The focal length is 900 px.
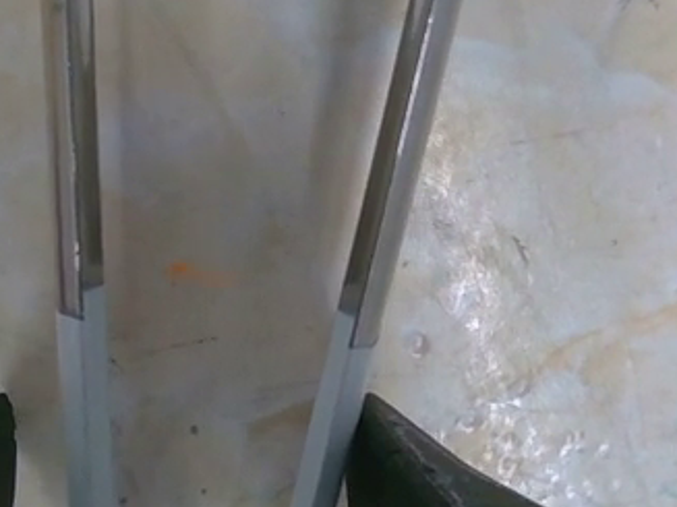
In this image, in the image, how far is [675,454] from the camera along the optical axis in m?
0.16

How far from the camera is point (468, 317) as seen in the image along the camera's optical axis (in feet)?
0.50

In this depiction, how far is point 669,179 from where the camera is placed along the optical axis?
0.15m

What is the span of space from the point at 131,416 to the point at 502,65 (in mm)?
83

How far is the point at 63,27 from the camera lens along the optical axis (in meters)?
0.14

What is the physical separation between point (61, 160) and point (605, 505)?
0.11m

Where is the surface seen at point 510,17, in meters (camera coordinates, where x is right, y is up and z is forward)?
(0.026, 0.037, 0.146)

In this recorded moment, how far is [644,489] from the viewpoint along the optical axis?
162 millimetres

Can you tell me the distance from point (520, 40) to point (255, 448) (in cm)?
7.9

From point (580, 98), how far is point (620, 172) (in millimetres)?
14

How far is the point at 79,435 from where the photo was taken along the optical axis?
14.7cm

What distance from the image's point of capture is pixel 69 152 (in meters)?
0.14

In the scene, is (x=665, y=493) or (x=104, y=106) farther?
(x=665, y=493)

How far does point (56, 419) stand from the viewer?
5.77 inches

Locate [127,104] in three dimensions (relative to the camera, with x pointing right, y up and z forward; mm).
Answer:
(-34, 24, 140)

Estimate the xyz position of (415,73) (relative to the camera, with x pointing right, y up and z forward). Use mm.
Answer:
(11, 28, 146)

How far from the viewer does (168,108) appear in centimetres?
14.1

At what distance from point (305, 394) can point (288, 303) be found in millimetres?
16
